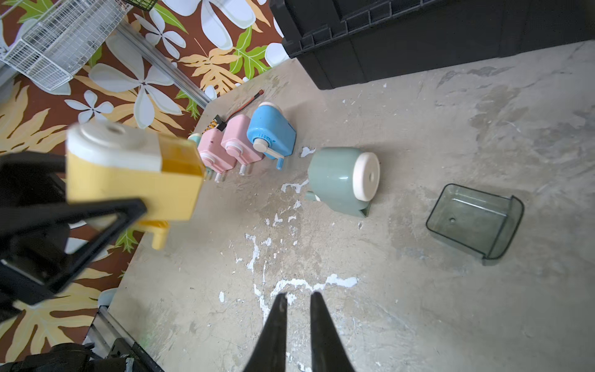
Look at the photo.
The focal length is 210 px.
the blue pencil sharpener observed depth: 14.1 inches
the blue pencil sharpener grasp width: 3.6 inches
